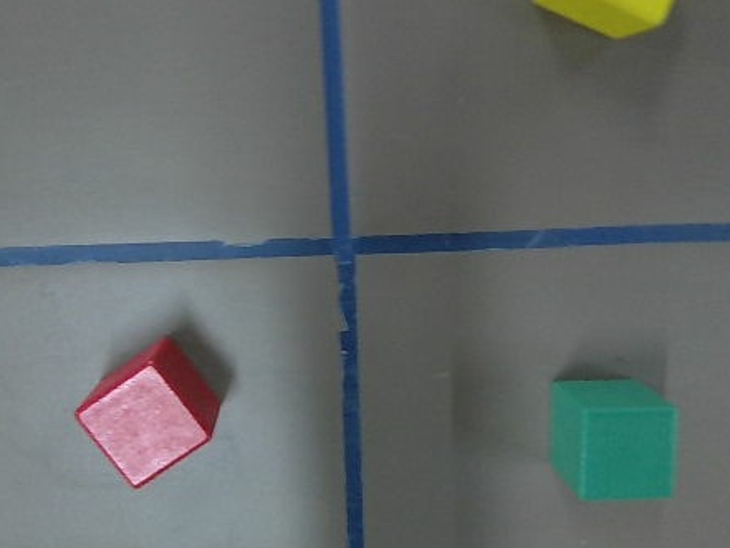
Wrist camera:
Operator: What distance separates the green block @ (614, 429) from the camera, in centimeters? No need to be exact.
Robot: Depth: 38cm.
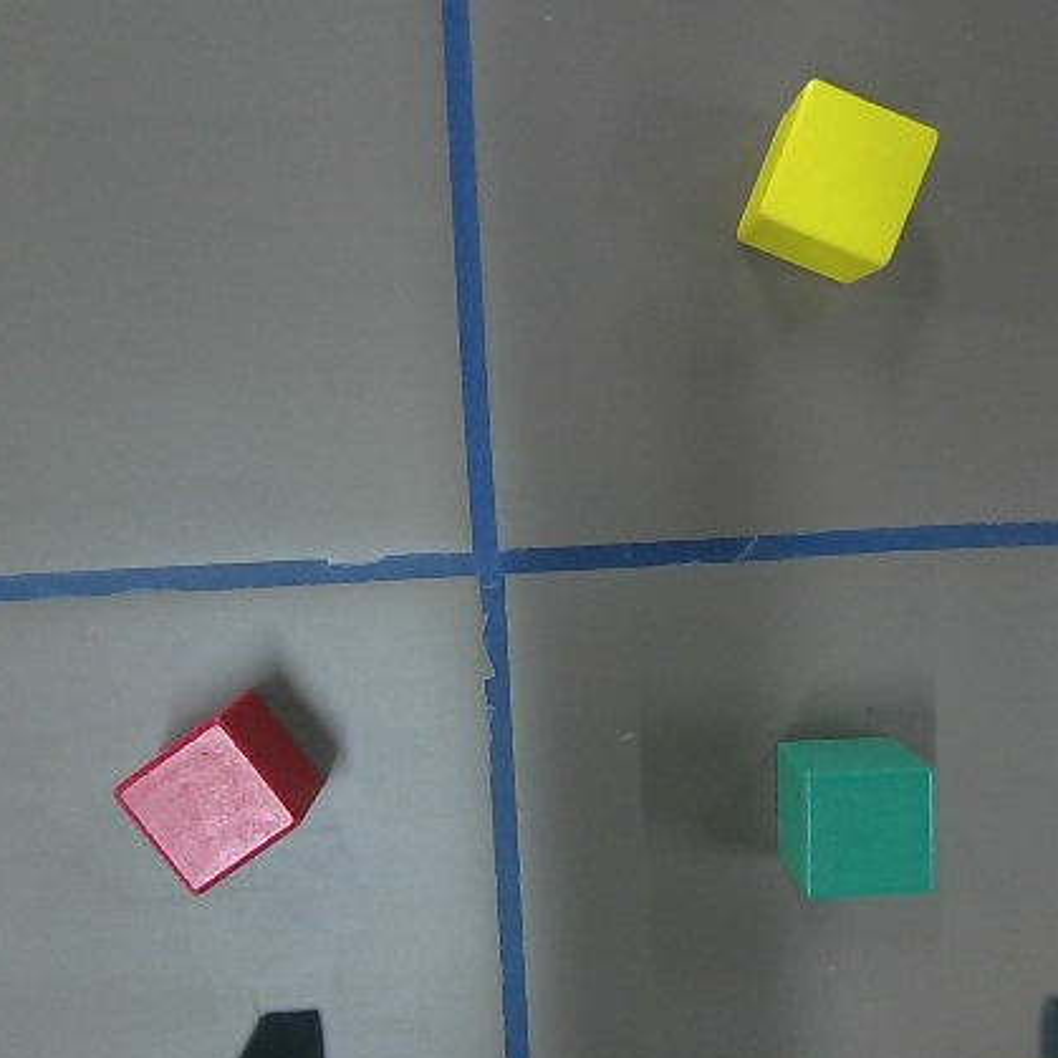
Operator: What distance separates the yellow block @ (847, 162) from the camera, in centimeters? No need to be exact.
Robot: Depth: 40cm.
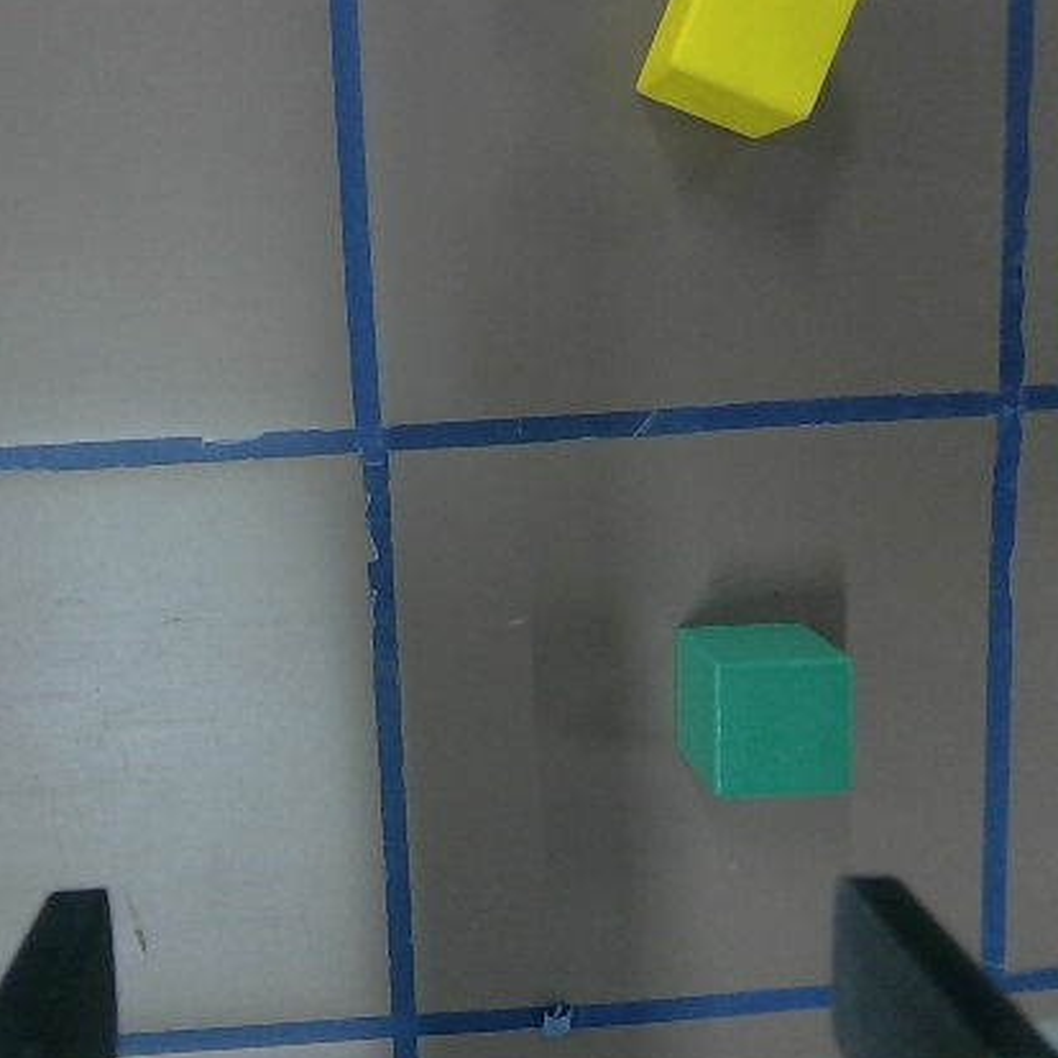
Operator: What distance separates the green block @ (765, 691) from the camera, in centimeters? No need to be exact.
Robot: Depth: 41cm.
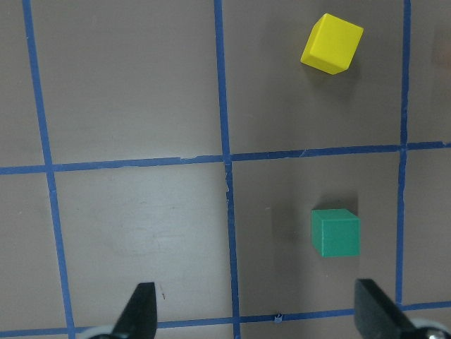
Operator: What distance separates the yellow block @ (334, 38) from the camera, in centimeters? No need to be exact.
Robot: Depth: 38cm.
